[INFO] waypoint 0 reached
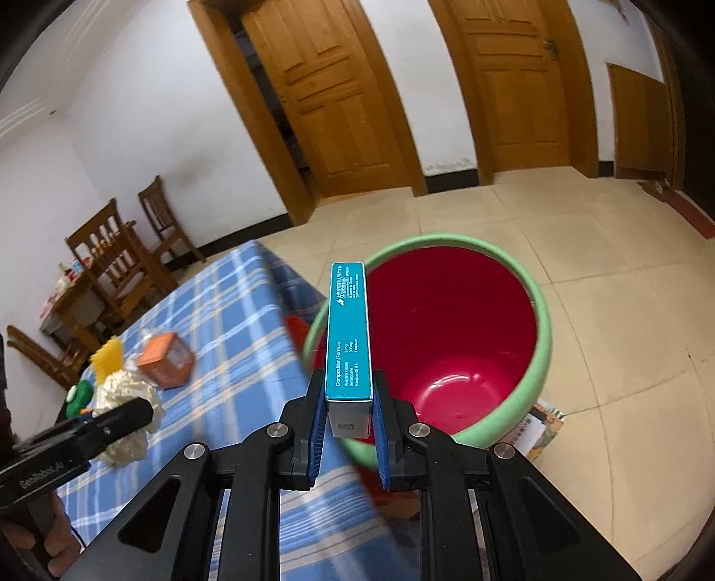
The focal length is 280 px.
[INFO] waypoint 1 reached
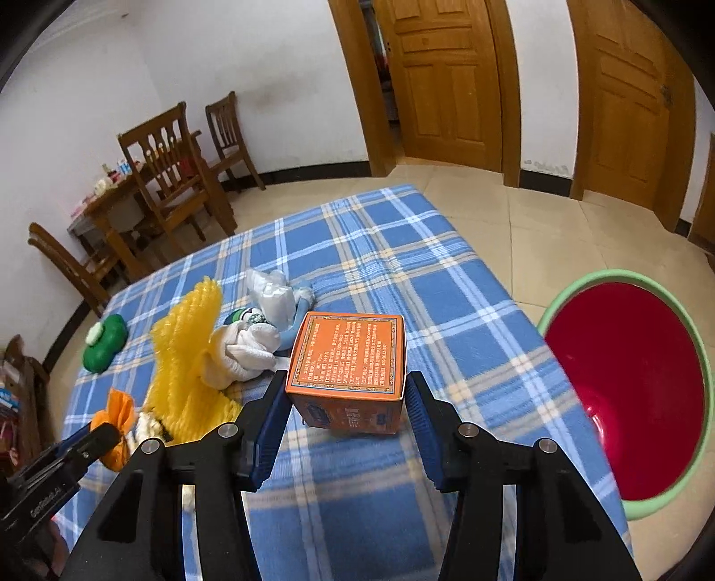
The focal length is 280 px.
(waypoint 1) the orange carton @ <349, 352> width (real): 0.05 m.
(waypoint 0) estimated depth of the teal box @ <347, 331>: 0.13 m.
